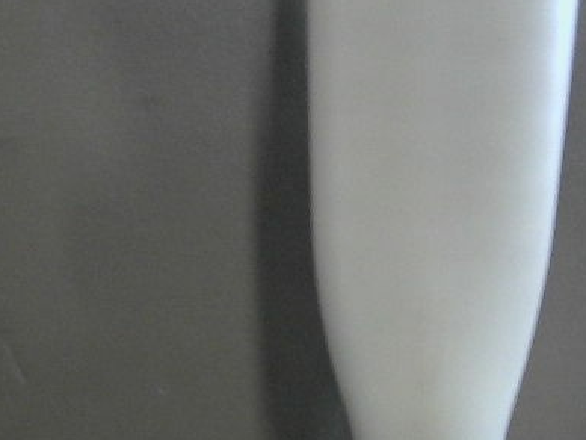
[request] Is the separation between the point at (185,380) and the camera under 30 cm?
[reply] Yep.
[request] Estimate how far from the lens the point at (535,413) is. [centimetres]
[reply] 22.9
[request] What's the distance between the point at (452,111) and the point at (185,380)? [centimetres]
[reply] 12.9
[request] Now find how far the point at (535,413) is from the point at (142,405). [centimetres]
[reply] 13.2
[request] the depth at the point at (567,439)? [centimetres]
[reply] 22.9
